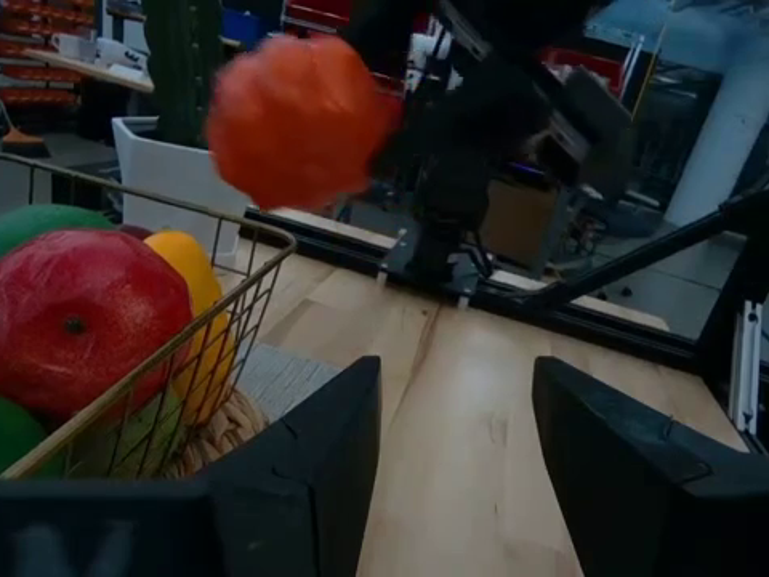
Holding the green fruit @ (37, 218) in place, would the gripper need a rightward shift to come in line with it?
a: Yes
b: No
b

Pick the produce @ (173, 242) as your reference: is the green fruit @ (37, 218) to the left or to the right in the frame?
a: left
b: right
a

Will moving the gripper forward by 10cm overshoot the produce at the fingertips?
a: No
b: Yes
a

